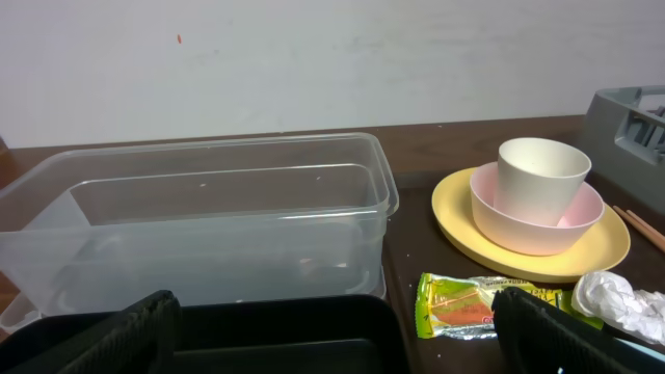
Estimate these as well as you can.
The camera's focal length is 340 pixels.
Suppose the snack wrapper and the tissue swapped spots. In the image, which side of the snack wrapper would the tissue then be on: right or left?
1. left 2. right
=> 1. left
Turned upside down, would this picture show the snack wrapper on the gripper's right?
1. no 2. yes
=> 1. no
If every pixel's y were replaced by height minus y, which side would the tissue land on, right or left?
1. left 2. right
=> 2. right
